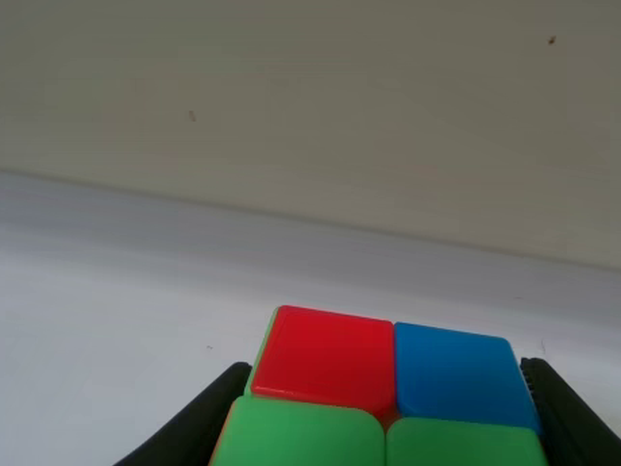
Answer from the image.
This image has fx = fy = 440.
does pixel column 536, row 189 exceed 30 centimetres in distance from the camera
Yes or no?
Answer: no
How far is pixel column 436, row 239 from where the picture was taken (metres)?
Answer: approx. 0.224 metres
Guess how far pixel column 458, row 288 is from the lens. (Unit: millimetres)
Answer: approx. 198 millimetres
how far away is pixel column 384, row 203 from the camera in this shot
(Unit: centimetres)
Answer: approx. 21.7 centimetres
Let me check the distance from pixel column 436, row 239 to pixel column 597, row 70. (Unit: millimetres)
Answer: approx. 102 millimetres
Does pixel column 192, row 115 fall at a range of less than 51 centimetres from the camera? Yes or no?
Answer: yes
